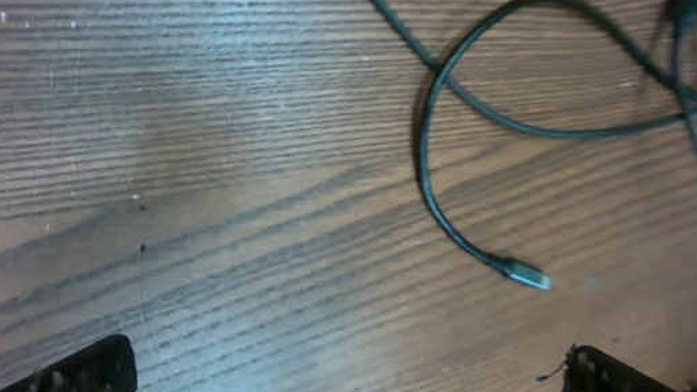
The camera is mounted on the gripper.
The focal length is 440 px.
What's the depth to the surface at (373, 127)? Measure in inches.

8.0 inches

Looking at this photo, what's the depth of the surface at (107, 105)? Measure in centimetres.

16.7 centimetres

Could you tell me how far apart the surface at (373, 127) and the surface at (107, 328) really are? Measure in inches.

5.5 inches

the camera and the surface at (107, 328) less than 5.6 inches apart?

no

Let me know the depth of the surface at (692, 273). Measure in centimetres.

29.4 centimetres

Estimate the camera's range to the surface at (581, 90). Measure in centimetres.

23.7 centimetres

